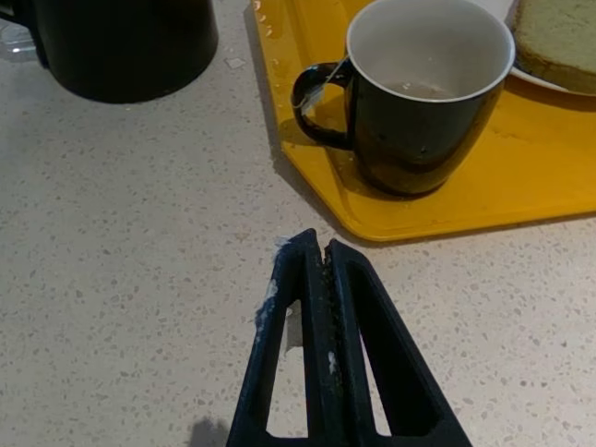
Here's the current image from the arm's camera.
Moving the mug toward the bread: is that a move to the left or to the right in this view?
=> right
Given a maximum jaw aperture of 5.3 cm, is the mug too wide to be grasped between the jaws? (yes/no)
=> yes
